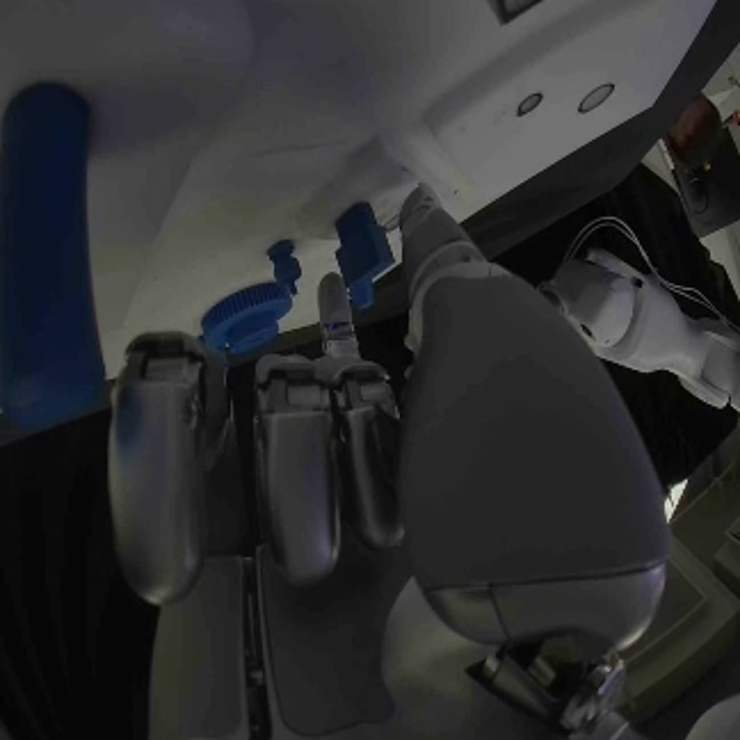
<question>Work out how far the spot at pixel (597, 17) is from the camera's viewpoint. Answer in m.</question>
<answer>The camera sees the spot at pixel (597, 17) at a depth of 0.057m.</answer>
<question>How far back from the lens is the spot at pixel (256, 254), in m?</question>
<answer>From where the picture was taken, the spot at pixel (256, 254) is about 0.149m away.</answer>
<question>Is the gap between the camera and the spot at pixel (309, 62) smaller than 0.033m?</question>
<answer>nope</answer>
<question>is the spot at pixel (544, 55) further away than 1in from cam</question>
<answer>yep</answer>
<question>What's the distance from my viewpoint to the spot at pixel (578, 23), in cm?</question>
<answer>The range from the camera to the spot at pixel (578, 23) is 6.2cm.</answer>
